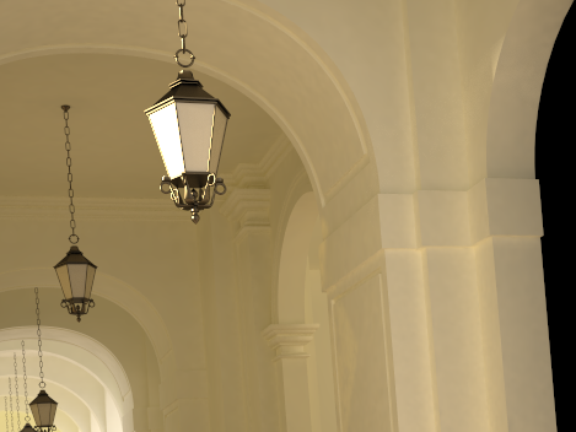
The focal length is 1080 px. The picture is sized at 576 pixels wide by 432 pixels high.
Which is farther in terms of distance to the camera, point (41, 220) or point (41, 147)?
point (41, 220)

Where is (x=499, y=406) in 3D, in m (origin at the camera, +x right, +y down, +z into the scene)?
(1.58, 1.40, 7.95)

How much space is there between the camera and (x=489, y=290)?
8.20 metres

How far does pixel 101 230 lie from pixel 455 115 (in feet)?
29.2

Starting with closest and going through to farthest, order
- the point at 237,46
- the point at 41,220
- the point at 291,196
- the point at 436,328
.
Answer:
the point at 436,328 → the point at 237,46 → the point at 291,196 → the point at 41,220

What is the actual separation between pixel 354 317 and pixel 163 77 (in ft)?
15.6

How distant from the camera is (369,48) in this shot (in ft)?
28.9

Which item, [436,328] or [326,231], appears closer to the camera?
[436,328]

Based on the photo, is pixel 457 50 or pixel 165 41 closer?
pixel 457 50

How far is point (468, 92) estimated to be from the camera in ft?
28.6

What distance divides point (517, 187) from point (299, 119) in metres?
2.17

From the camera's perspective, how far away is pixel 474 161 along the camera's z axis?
28.1 ft

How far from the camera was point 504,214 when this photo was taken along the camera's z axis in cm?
823

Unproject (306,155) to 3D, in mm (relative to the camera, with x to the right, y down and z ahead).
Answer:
(162, -513, 9852)

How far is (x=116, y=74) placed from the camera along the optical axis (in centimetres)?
1248

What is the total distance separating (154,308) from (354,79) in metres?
8.58

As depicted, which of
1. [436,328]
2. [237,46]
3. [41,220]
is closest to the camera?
[436,328]

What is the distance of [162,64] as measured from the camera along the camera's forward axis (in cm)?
1233

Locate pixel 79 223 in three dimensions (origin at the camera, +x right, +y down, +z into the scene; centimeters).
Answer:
(-312, 13, 1652)

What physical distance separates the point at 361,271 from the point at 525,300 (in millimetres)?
1378

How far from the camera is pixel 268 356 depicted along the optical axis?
1489cm

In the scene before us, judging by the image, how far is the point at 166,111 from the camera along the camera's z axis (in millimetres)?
6368

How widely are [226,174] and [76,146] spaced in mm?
2347
